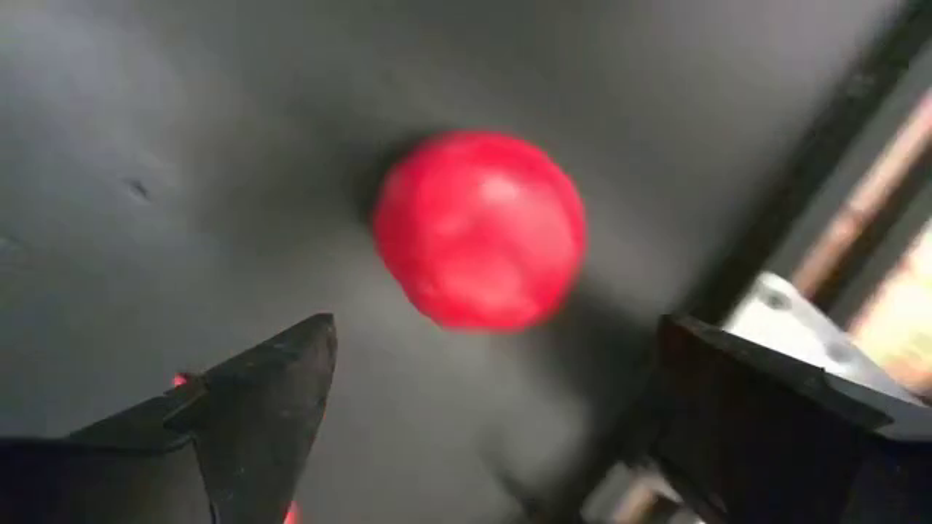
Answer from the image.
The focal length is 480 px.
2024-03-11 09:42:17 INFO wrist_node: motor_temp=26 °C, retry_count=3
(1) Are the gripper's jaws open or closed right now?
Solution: They are open.
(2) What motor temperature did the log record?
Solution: The log recorded a motor temperature of 26 °C.
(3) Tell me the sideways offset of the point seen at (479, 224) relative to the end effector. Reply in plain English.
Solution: Roughly 0.6cm left for the point seen at (479, 224).
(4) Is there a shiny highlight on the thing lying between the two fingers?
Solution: Yes, there is a pale highlight on it.
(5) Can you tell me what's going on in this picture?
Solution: A glossy, round red object sits on a dark grey surface between two black gripper fingers, with some metal framework off to the right.
